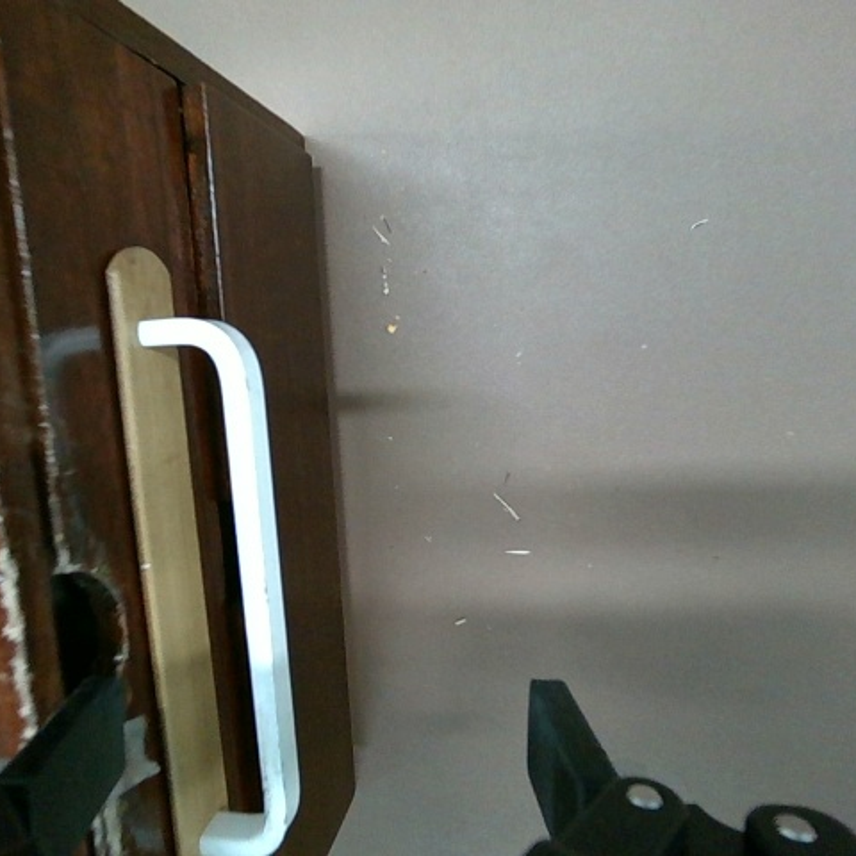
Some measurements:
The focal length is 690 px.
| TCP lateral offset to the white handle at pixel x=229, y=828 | left by 0.033 m |
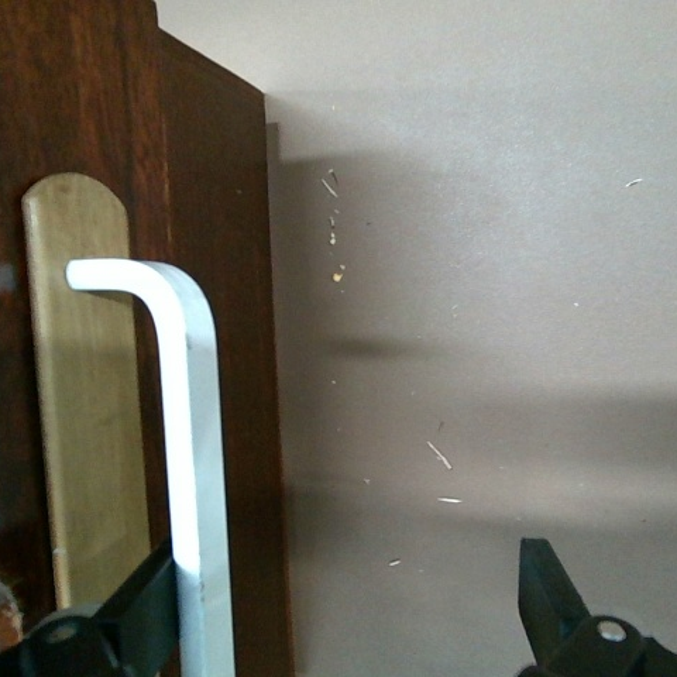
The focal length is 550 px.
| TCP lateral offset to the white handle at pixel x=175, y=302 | left by 0.041 m |
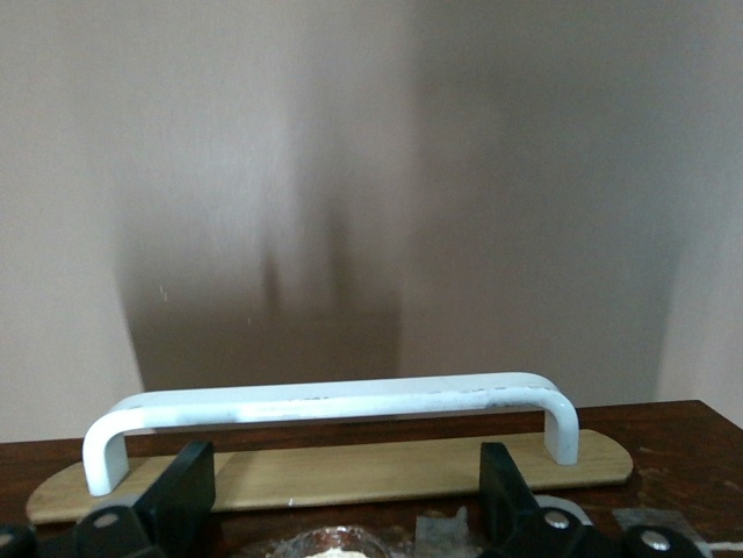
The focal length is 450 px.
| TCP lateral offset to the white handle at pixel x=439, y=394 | right by 0.032 m |
